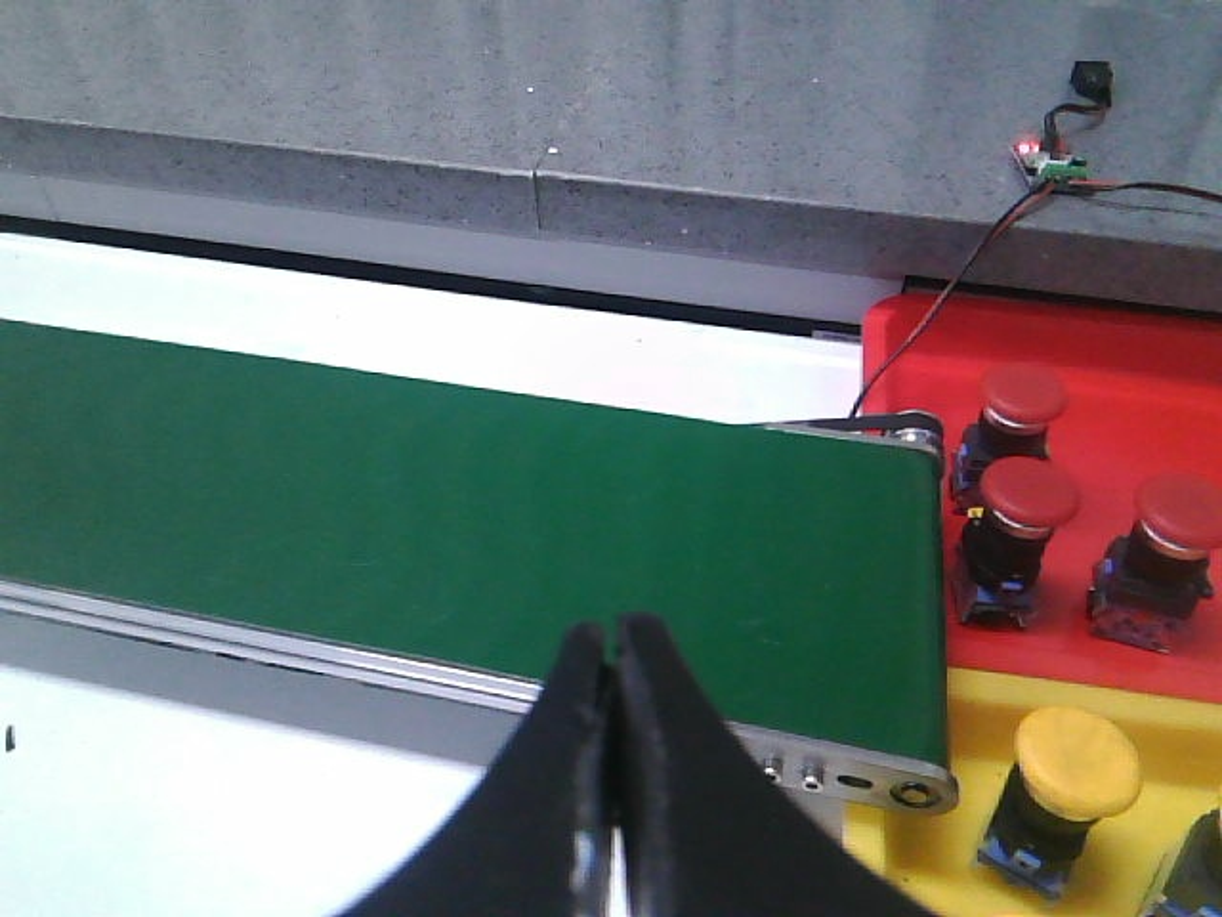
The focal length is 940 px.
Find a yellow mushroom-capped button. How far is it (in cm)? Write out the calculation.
Position in the image: (1079, 765)
Edge pixels: (1018, 764), (1138, 764)
Span in pixels = 1138 - 1018 = 120 px
Real span ≈ 3.7 cm
Distance from the camera = focal length * real span / span in pixels = 940 * 3.7 / 120 = 29.0 cm
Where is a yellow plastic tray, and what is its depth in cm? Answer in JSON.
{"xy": [927, 854], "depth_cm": 35.5}
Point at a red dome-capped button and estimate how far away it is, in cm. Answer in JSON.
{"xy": [1024, 488], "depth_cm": 38.6}
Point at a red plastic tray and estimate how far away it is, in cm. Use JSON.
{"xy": [1138, 371], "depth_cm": 54.1}
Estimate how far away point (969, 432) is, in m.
0.463
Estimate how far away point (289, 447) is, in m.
0.422
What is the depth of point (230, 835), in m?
0.367
